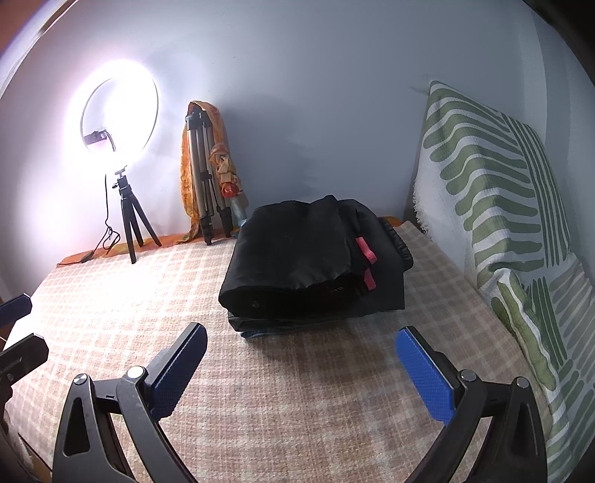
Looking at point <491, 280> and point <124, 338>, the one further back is point <491, 280>.
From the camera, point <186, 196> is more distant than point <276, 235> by 0.15 m.
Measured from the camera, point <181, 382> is 0.07 m away.
